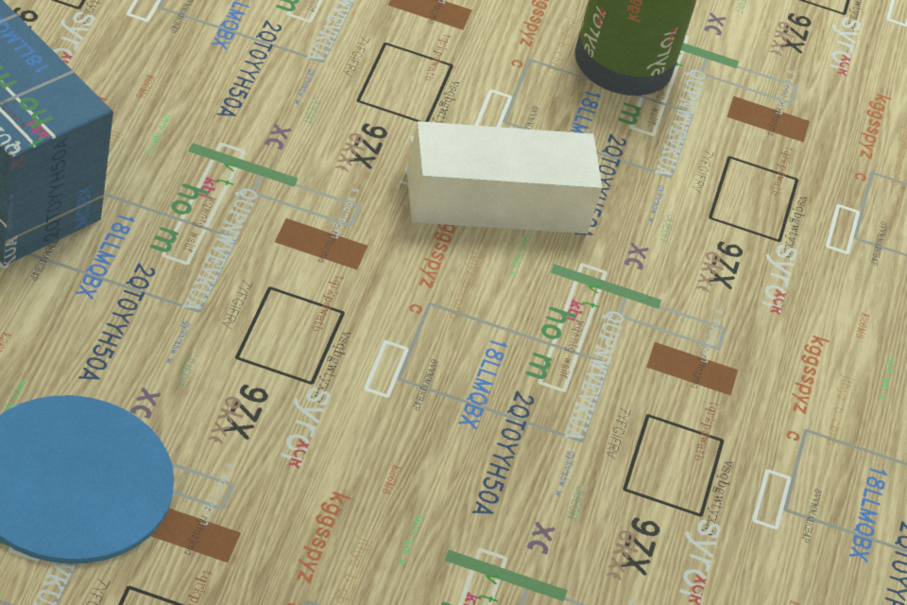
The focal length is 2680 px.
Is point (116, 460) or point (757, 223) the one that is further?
point (757, 223)

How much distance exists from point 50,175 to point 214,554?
212 millimetres

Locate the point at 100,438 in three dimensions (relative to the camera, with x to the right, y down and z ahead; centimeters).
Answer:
(-16.9, 6.5, 128.2)

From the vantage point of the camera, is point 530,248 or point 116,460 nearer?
point 116,460

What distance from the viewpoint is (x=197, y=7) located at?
1502mm

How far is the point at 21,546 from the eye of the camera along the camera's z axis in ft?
4.042

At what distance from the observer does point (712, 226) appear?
57.38 inches

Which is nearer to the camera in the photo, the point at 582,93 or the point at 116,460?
the point at 116,460

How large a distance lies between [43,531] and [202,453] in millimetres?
92

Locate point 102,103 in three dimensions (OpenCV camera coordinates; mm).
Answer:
(-173, -98, 1325)

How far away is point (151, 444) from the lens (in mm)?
1285

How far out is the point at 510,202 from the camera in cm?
141.4

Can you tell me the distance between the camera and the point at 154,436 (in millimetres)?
1288

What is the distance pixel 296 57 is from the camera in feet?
4.884

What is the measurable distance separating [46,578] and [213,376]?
148 millimetres

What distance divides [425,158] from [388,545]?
0.755 feet

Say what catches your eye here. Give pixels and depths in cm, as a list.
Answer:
- coaster (79, 479): 126.3 cm

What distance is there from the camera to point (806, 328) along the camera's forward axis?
1.419 metres
